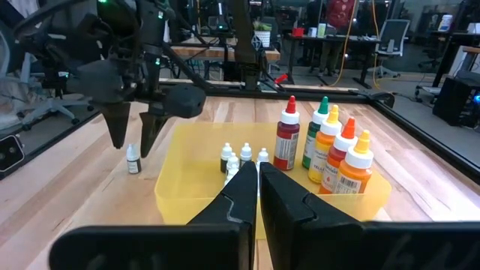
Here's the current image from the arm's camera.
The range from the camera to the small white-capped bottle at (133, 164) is 37.0 centimetres.
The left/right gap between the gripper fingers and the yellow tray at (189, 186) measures 8.2 centimetres to the left.
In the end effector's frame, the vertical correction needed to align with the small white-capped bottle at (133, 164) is 11.8 centimetres down.
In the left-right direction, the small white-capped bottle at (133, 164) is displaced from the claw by 17.0 centimetres to the left.
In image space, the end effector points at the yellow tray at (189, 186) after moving down.
